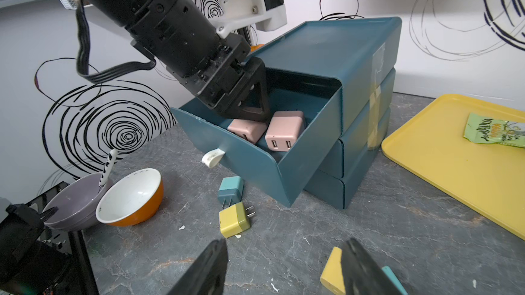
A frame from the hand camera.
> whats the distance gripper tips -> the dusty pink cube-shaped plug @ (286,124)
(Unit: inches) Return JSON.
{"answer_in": 6}
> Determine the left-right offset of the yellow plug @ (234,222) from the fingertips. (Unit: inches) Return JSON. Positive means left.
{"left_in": 3}
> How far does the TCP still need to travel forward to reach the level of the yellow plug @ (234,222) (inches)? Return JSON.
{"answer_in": 7}
